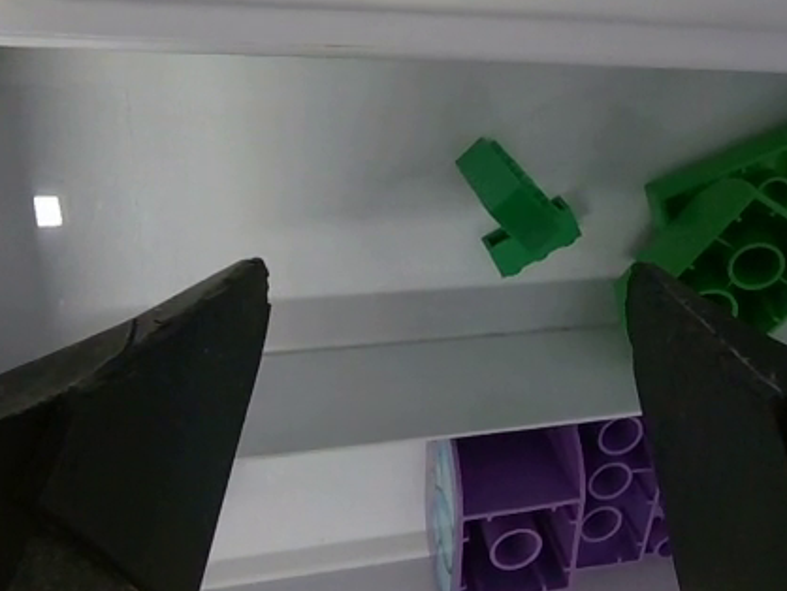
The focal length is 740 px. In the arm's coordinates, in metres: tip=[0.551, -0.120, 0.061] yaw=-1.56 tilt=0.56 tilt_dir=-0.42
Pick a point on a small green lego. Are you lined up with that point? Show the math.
Small green lego: at (738, 247)
Where the gripper would land: (412, 204)
Offset right in the picture ≈ 0.071 m
Offset up in the picture ≈ -0.005 m
Picture right, in the arm's axes = (cos(yaw), sin(yaw)) = (cos(-1.56), sin(-1.56)) = (0.011, -1.000)
Picture up, in the arm's axes = (-sin(yaw), cos(yaw)) = (1.000, 0.011)
Move = offset right · picture right + offset up · picture up = 0.071 · (0.011, -1.000) + (-0.005) · (1.000, 0.011) = (-0.004, -0.071) m
Target = tip + move = (0.551, -0.120) + (-0.004, -0.071) = (0.547, -0.191) m
Distance to move = √((-0.004)² + (-0.071)²) = 0.071 m
Lined up (within 0.02 m)? 0.071 ≥ 0.02, so no
